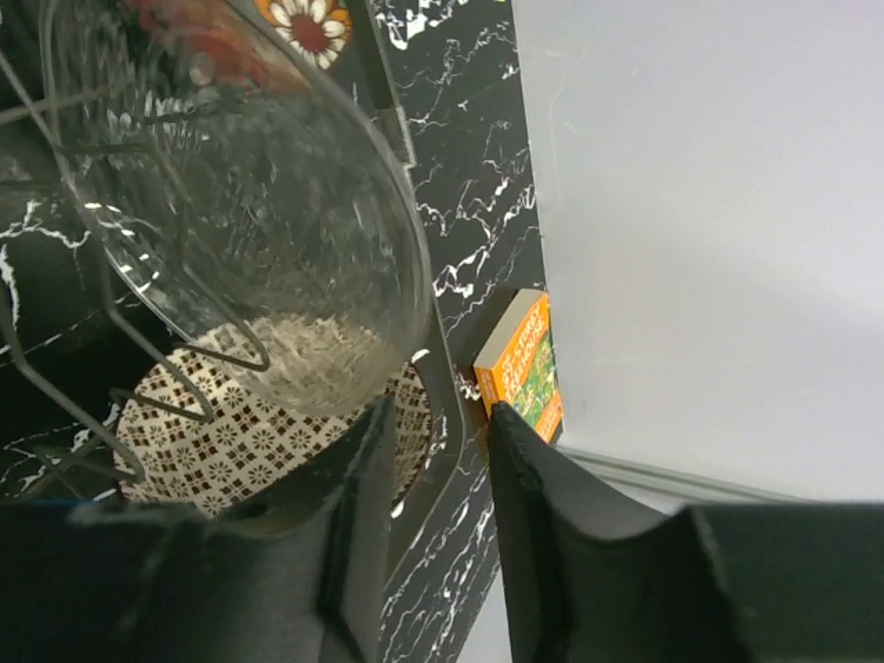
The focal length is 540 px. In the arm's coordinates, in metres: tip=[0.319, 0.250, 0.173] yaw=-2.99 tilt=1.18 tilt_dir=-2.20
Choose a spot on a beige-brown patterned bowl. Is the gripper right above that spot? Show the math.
Beige-brown patterned bowl: pixel (250, 442)
Going straight down, the gripper lands at: (161, 362)
Gap right in the picture ≈ 0.035 m
Gap up in the picture ≈ -0.043 m
Picture right, in the arm's axes = (cos(yaw), sin(yaw)) = (cos(-2.99), sin(-2.99)) = (-0.989, -0.151)
Picture up, in the arm's axes = (-sin(yaw), cos(yaw)) = (0.151, -0.989)
Move = gap right × picture right + gap up × picture up = 0.035 × (-0.989, -0.151) + (-0.043) × (0.151, -0.989) = (-0.041, 0.037) m
Goal = tip + move = (0.319, 0.250) + (-0.041, 0.037) = (0.278, 0.287) m
Length of the move = √((-0.041)² + 0.037²) = 0.055 m
Lined up (within 0.02 m)? 0.055 ≥ 0.02, so no
